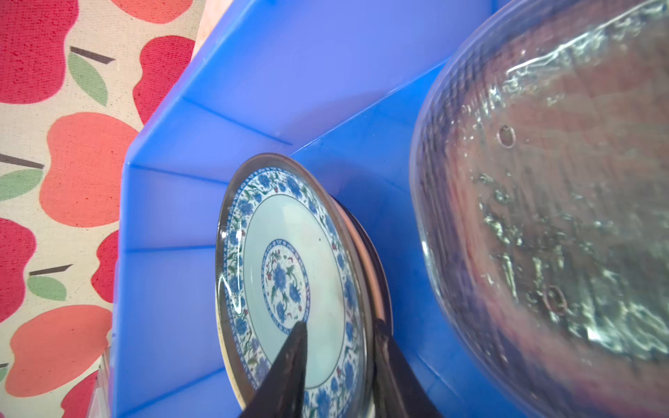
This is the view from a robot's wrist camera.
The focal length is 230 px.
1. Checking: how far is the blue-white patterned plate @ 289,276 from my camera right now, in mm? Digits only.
149
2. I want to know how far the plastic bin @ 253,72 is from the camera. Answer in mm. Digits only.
122
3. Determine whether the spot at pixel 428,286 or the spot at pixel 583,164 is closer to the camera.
spot at pixel 583,164
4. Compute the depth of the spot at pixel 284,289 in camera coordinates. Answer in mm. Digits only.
152
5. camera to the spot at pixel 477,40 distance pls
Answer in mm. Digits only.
91
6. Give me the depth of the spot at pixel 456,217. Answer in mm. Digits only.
97
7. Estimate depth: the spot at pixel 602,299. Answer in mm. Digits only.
79
